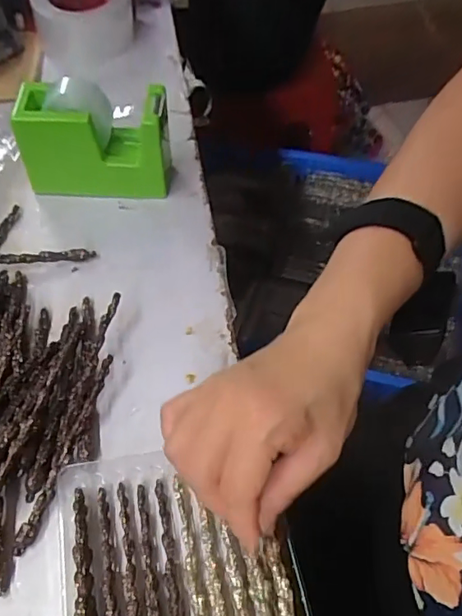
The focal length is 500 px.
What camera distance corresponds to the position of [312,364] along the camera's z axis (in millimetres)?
278

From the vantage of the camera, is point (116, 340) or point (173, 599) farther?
point (116, 340)

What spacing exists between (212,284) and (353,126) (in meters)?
1.411

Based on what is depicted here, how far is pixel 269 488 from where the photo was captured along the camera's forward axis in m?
0.262

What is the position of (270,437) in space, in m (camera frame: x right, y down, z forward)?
(0.019, 0.067, 0.246)

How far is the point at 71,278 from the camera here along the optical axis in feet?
1.419

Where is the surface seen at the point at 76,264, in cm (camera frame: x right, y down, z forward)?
(-13.8, -3.3, 44.1)

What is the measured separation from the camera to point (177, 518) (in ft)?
0.982

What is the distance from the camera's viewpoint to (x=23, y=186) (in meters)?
0.497

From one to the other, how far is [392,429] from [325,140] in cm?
123.2

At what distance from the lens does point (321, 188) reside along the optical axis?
1.045 metres

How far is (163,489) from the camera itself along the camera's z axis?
12.34 inches

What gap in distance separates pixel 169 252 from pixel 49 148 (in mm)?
136

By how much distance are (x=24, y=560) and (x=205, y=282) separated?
263 mm

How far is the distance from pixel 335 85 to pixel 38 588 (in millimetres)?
1530

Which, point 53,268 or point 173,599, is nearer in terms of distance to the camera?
point 173,599

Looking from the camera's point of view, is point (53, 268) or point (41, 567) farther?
point (53, 268)

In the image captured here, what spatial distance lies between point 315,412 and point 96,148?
1.034ft

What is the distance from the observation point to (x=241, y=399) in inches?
10.31

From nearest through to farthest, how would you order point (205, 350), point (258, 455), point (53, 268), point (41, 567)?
point (258, 455) < point (41, 567) < point (205, 350) < point (53, 268)

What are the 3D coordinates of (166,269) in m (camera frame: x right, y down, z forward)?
(-0.060, -0.027, 0.447)

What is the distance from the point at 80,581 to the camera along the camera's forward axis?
25.5 cm

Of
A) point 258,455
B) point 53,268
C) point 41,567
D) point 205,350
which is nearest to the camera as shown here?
point 258,455
